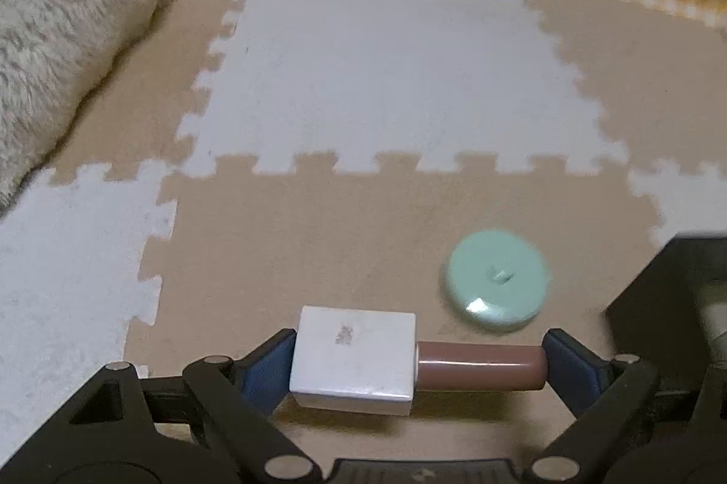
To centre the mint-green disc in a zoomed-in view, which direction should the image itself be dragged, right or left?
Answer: Left
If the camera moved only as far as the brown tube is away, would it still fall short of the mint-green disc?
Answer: Yes
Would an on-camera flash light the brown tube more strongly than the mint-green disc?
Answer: Yes
